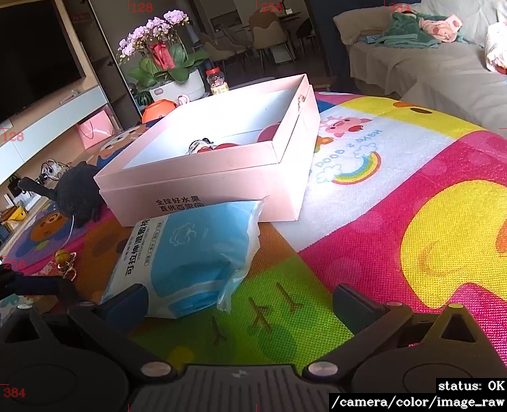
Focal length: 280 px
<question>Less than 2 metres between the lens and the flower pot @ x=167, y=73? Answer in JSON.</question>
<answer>{"estimate": true}</answer>
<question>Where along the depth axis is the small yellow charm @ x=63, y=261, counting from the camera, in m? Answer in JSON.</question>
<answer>{"estimate_m": 0.256}</answer>
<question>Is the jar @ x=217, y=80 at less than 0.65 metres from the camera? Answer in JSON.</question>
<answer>{"estimate": false}</answer>
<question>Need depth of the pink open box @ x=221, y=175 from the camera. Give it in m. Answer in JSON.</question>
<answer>{"estimate_m": 0.202}</answer>
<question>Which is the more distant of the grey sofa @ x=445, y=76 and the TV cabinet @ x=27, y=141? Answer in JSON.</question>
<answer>{"estimate": "TV cabinet"}</answer>
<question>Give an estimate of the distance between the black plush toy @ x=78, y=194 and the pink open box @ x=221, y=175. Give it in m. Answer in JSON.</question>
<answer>{"estimate_m": 0.222}</answer>
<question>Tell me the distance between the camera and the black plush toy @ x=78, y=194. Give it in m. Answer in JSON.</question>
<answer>{"estimate_m": 0.308}</answer>
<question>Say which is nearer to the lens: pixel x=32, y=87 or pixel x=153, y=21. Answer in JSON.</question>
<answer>{"estimate": "pixel x=153, y=21"}</answer>
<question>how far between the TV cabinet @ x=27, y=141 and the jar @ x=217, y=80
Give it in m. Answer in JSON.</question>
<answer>{"estimate_m": 1.416}</answer>
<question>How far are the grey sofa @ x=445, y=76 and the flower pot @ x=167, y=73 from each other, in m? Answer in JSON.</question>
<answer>{"estimate_m": 1.079}</answer>
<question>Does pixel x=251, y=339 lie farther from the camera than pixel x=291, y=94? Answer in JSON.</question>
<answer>{"estimate": false}</answer>
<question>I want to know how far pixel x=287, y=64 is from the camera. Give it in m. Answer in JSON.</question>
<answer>{"estimate_m": 3.673}</answer>
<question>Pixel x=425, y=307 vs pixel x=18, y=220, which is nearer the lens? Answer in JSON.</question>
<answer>{"estimate": "pixel x=425, y=307"}</answer>
